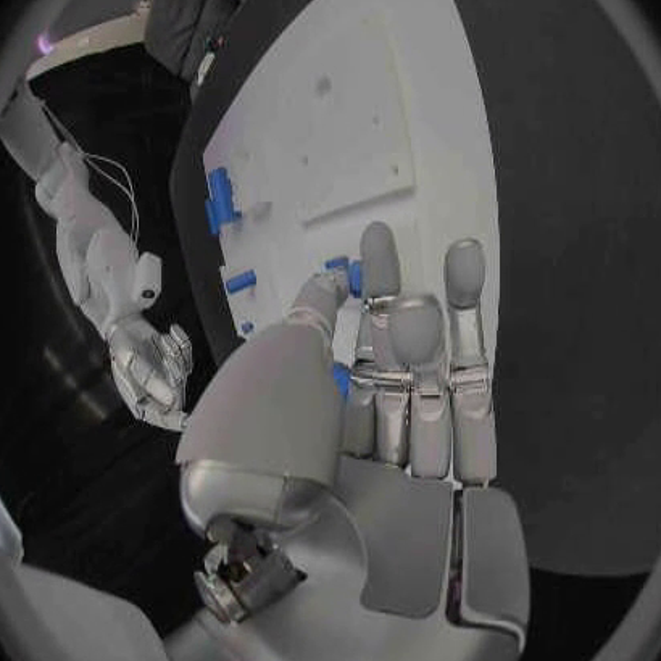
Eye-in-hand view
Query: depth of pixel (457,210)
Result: about 11.1 centimetres
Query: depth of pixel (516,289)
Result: about 10.6 centimetres
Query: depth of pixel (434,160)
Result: about 10.9 centimetres
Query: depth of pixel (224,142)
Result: about 23.7 centimetres
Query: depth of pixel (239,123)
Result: about 20.5 centimetres
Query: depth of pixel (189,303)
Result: about 106.7 centimetres
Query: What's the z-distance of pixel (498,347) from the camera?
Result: about 12.6 centimetres
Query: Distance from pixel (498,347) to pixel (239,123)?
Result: about 31.8 centimetres
